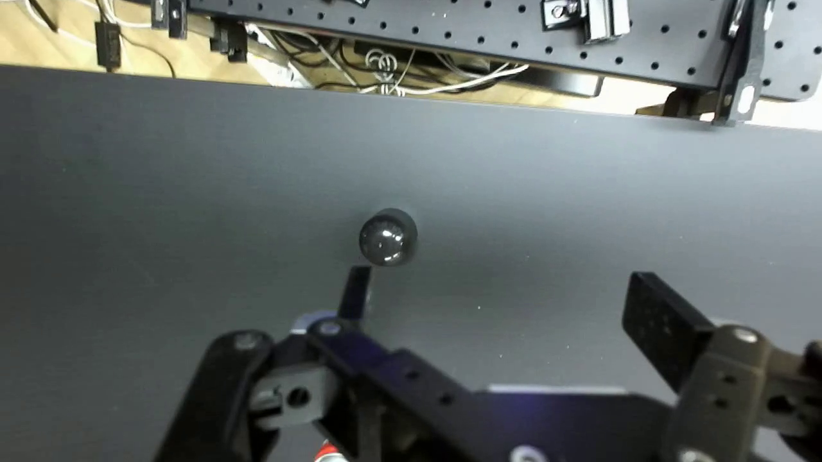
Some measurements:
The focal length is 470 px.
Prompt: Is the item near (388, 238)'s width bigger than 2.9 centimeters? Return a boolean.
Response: true

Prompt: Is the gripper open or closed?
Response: The gripper is open, with its two fingers spread apart.

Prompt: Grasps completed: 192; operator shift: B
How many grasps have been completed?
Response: 192 grasps have been completed.

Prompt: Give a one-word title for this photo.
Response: Workbench

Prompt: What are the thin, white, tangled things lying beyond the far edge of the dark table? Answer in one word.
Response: Cables

